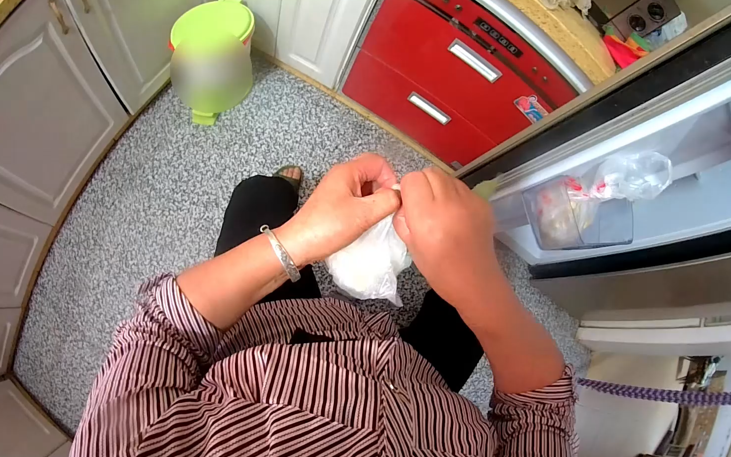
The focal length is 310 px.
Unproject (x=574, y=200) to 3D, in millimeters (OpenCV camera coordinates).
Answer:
(335, -44, 408)

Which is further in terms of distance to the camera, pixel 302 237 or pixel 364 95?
pixel 364 95

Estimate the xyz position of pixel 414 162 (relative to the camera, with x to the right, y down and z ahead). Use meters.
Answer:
(0.183, -0.249, 1.131)

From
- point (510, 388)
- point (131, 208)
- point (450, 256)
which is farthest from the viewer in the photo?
point (131, 208)

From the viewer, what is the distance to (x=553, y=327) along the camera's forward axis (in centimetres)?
122.0

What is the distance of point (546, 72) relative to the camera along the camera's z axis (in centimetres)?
57.2

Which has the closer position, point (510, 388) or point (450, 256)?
point (450, 256)

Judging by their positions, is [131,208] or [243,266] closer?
[243,266]

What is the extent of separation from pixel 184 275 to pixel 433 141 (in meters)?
0.949

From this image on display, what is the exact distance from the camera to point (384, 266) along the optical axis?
1.048 feet

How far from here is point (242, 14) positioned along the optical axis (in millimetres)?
692

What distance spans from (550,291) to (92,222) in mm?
1911

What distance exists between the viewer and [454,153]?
1.031 metres

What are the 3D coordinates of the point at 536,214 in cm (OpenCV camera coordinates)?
(28.7, -2.3, 45.6)

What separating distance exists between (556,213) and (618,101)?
0.691ft

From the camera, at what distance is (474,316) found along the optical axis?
270 mm

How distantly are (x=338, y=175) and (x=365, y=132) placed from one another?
87.7cm

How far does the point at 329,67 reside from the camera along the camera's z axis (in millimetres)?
927

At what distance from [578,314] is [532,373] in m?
1.408

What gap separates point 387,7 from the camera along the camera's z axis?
118.1 centimetres

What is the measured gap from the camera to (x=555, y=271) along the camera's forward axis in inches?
46.92

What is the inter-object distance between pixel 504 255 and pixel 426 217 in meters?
1.073

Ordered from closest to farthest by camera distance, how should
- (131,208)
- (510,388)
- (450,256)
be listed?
(450,256), (510,388), (131,208)
